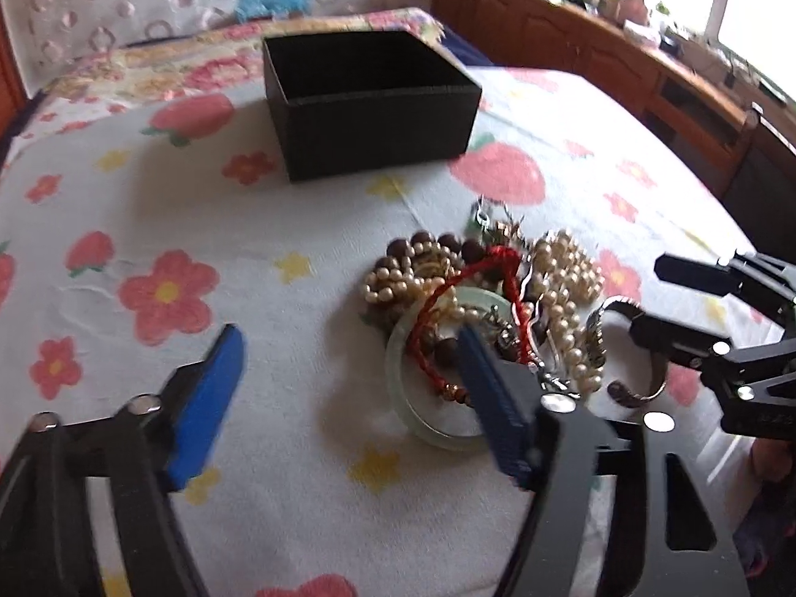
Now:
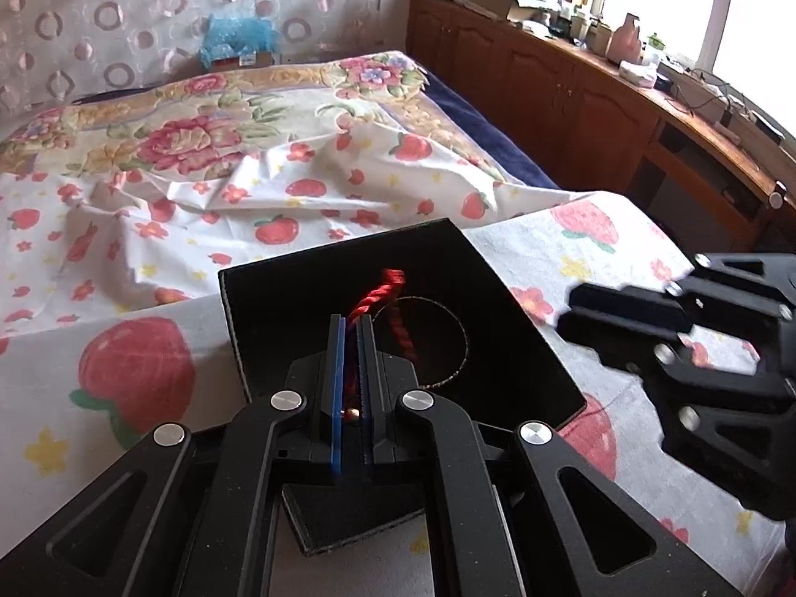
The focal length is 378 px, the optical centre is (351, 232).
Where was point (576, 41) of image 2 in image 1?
[587, 6]
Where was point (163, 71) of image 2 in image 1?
[200, 28]
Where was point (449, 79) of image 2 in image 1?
[468, 37]
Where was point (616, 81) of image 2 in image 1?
[620, 40]
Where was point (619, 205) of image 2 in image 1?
[574, 81]
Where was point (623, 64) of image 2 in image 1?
[627, 24]
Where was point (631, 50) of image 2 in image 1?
[637, 14]
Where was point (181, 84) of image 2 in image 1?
[220, 32]
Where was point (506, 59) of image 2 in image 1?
[521, 21]
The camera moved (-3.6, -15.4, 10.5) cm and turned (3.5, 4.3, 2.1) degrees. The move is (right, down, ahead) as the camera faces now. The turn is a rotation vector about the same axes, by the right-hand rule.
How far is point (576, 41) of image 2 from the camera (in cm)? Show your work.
Same point in image 1: (587, 6)
Lens distortion: too large to triangulate
Estimated depth ≈ 129.2 cm
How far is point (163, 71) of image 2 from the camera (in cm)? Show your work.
Same point in image 1: (200, 28)
Lens distortion: too large to triangulate
Estimated depth ≈ 159.0 cm
